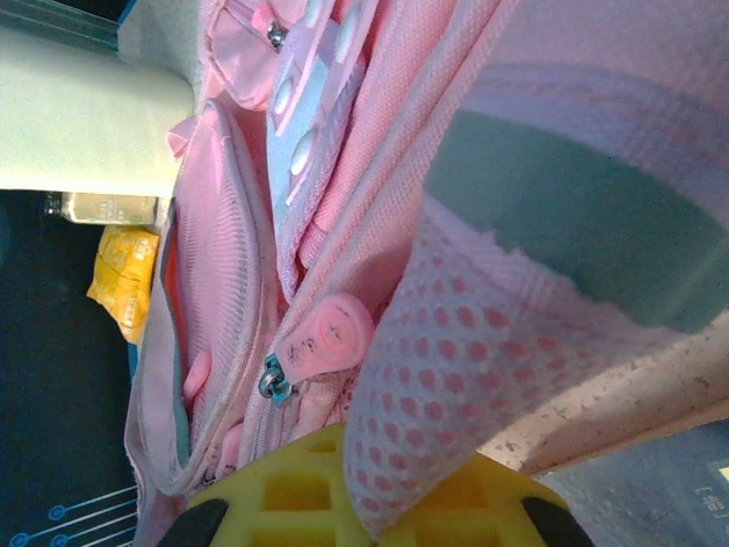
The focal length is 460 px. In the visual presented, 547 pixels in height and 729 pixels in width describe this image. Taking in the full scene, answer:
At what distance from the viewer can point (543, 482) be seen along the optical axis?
188 millimetres

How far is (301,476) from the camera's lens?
0.231 ft

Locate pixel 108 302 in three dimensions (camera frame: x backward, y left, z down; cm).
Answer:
(-52.4, 29.6, 3.4)

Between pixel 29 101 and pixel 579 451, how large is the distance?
0.448 m

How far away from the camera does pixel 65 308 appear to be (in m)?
0.599

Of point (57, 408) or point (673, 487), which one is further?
point (57, 408)

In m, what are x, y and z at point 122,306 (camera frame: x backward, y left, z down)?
(-0.517, 0.276, 0.037)

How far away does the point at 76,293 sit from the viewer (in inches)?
23.96

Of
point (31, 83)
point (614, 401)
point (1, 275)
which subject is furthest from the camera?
point (1, 275)

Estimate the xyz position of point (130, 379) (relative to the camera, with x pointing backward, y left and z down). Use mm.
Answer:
(-646, 335, 151)

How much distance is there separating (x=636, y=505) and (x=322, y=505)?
0.491 feet

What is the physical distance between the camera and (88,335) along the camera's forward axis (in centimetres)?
61.5

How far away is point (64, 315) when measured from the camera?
59.7 centimetres

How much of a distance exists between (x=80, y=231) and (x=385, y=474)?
0.688 metres

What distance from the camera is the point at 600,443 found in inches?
7.06

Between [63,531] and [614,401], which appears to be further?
[63,531]

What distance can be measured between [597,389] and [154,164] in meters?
0.429

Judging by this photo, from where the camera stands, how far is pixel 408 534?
2.18 inches

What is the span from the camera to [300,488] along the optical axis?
0.232 ft

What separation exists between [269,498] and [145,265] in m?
0.503

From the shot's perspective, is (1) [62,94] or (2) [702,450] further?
(1) [62,94]

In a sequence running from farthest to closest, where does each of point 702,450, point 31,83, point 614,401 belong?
point 31,83 → point 614,401 → point 702,450

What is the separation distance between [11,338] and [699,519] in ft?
2.245
